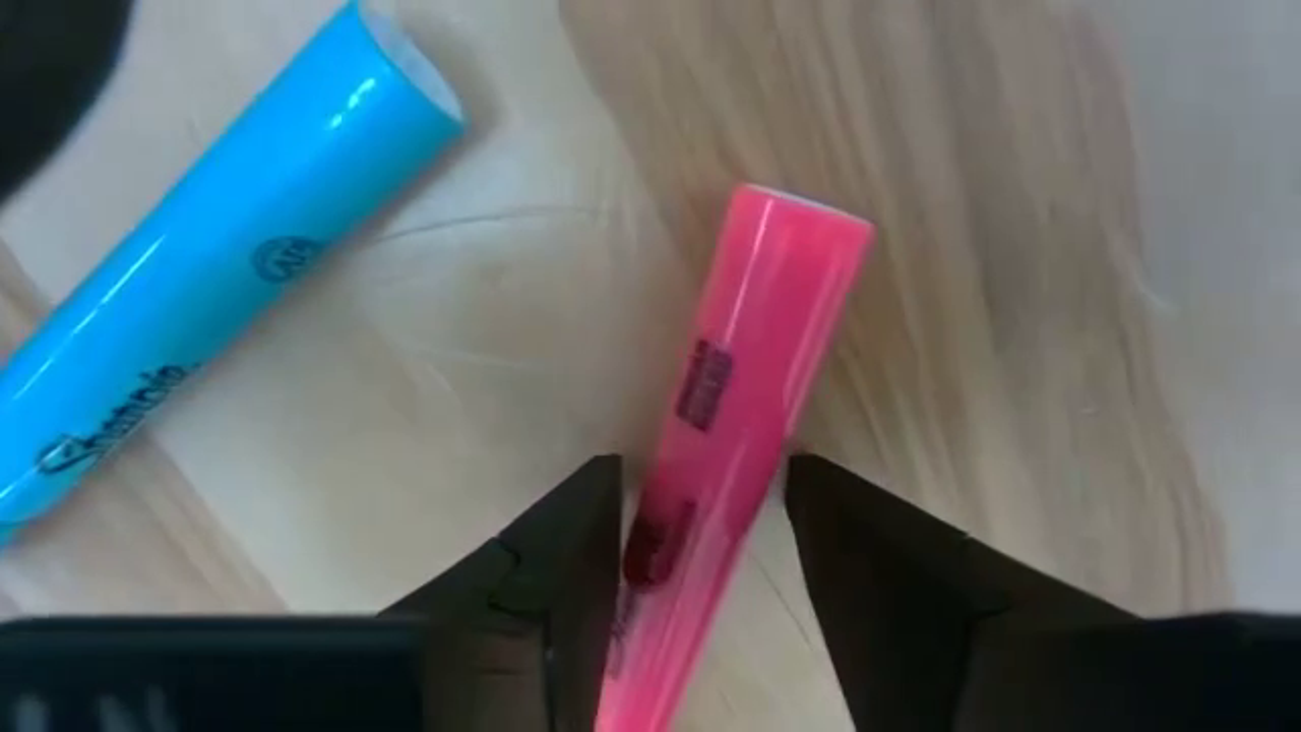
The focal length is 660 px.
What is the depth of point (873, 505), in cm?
8.4
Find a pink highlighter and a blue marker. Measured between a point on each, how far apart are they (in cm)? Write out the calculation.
Pink highlighter: pixel (793, 245), depth ≈ 7.8 cm
Blue marker: pixel (354, 118), depth ≈ 7.0 cm
Offset in the image plane ≈ 5.0 cm
Depth offset = 7.8 - 7.0 = 0.8 cm
Total distance = sqrt(offset in the image plane^2 + depth offset^2) = sqrt(5.0^2 + 0.8^2) = 5.1 cm
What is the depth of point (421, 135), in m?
0.073
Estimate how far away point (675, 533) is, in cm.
9.5
